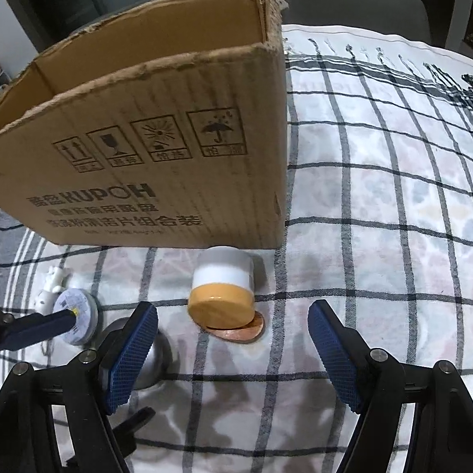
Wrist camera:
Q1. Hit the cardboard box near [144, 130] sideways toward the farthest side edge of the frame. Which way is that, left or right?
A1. right

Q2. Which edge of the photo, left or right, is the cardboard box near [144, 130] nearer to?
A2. left

